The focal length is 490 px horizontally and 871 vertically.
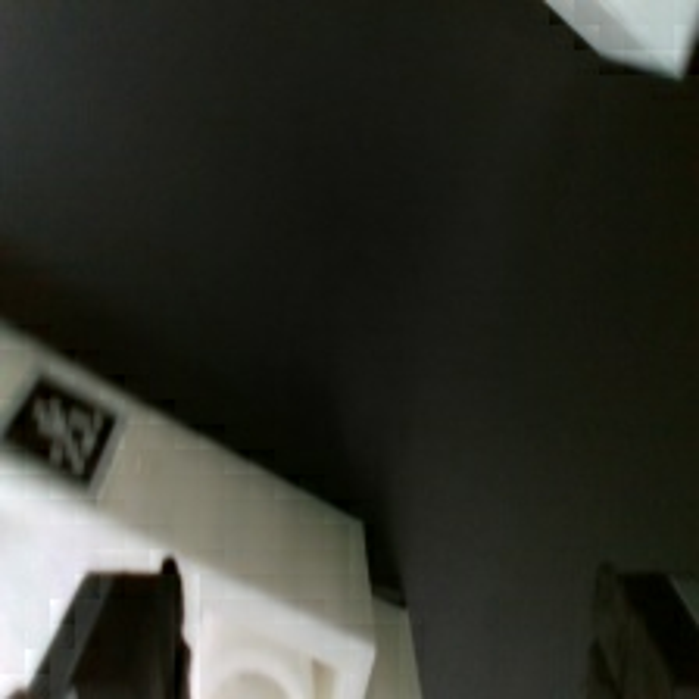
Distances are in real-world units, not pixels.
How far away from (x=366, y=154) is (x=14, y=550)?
121 mm

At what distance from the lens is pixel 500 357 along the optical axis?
14.6cm

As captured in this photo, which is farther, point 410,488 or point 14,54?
point 410,488

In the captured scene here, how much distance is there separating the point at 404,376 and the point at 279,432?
3.8 cm

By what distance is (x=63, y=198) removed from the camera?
0.418 feet

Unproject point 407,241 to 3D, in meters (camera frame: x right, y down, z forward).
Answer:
(0.015, -0.016, 0.136)

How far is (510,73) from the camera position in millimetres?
129

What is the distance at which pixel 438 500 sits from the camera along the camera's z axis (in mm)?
155

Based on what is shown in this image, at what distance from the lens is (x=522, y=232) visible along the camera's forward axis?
13.8 cm

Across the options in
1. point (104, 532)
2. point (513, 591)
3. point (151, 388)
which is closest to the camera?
point (104, 532)

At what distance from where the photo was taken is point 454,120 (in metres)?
0.130

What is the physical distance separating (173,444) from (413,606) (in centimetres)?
8.2

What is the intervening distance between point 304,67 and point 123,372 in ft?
0.228

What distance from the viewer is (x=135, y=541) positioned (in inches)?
4.60

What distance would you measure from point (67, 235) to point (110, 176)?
15mm

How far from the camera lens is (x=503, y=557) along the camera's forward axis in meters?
0.162

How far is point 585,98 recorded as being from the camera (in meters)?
0.132

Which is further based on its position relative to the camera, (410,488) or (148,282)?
(410,488)

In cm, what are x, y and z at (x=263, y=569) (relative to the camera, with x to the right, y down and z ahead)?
(-2.4, 3.3, 12.8)

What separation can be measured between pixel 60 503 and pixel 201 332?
0.135ft

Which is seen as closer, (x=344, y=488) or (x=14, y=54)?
(x=14, y=54)

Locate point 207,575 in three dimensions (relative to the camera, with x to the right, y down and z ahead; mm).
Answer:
(-36, 32, 120)

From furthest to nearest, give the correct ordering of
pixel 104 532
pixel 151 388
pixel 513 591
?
pixel 513 591 → pixel 151 388 → pixel 104 532
